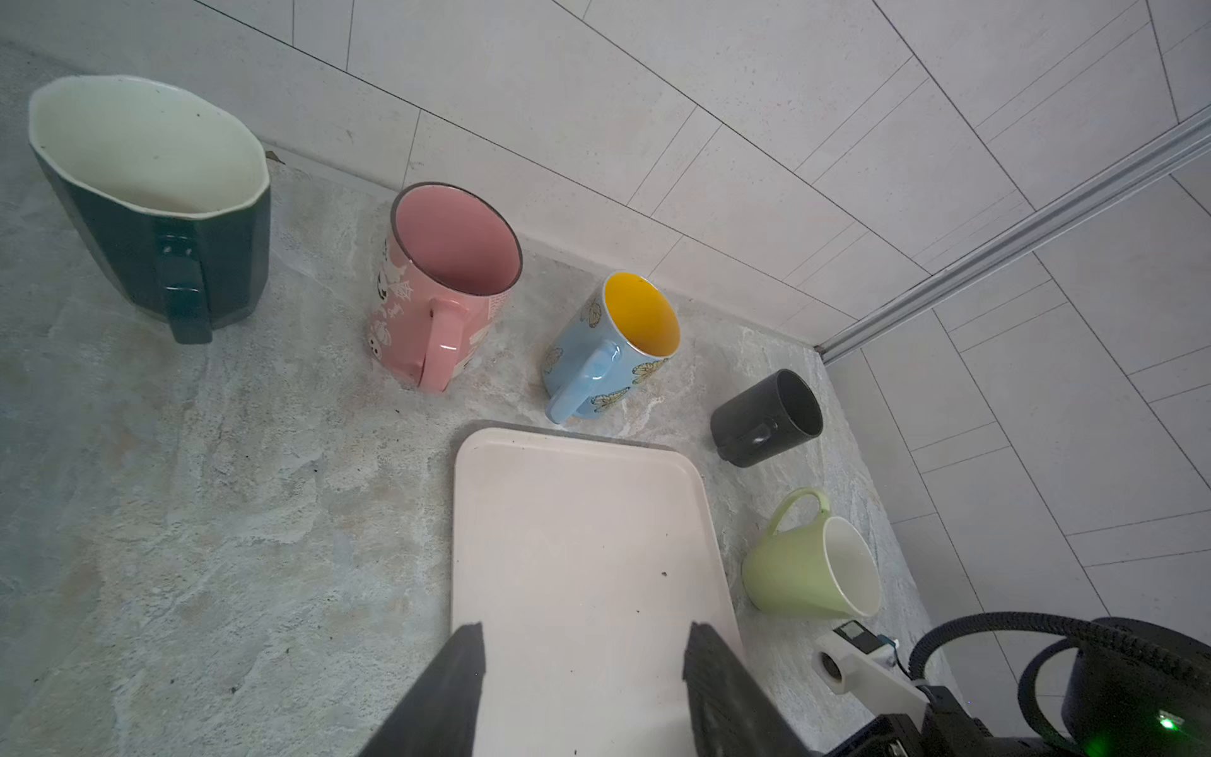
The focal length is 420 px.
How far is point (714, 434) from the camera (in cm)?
52.2
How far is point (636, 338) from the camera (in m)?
0.403
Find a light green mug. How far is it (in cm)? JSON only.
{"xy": [809, 569], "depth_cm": 38.0}
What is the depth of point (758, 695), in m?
0.070
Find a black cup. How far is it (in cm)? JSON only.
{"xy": [767, 419], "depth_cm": 46.3}
